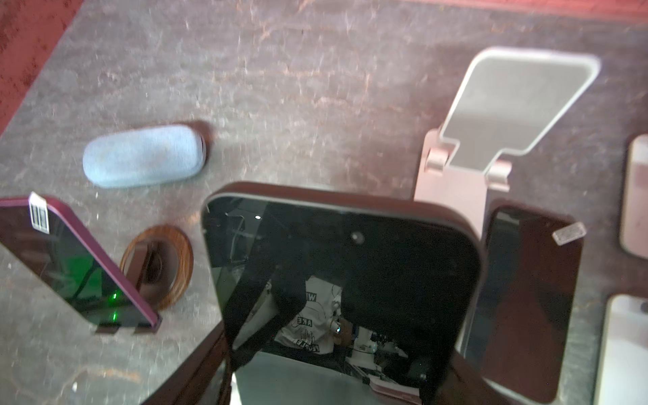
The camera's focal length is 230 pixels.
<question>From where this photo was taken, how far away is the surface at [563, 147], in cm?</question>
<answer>23.3 centimeters</answer>
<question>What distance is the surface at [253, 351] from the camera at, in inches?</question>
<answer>3.1 inches</answer>
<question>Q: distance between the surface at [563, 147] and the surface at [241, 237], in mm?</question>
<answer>326 millimeters</answer>
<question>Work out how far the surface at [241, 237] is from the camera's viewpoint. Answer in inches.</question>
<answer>2.4 inches</answer>
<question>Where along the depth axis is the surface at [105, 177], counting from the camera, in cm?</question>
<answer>28.5 centimeters</answer>
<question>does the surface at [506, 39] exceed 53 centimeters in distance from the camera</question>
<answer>nope</answer>
